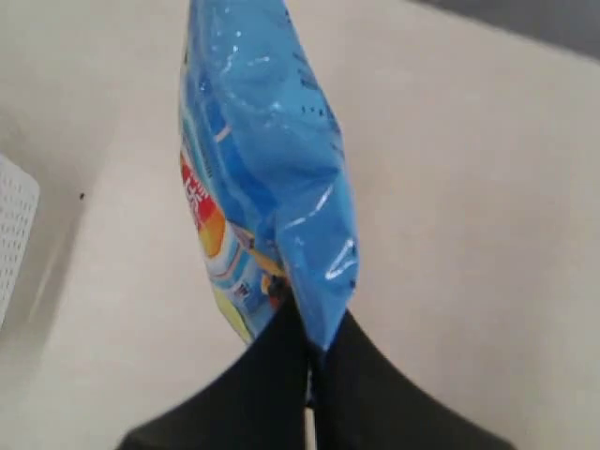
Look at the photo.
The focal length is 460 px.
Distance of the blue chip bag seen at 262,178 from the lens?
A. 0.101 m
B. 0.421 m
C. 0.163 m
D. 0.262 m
A
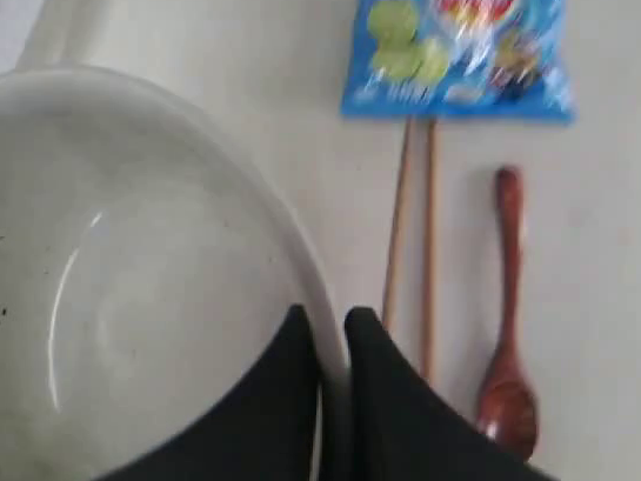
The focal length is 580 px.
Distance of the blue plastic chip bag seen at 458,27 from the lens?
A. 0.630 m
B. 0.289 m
B
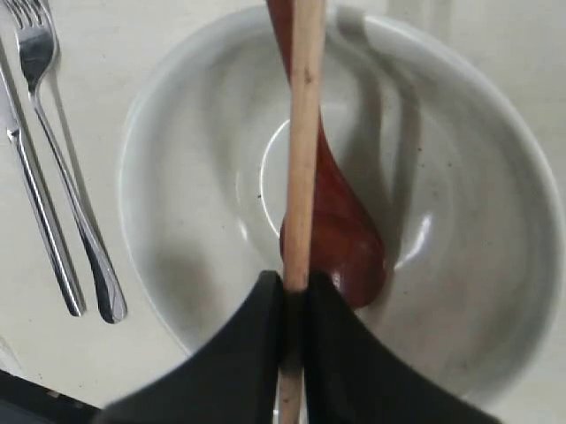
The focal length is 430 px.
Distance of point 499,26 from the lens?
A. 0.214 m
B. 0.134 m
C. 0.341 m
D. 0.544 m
B
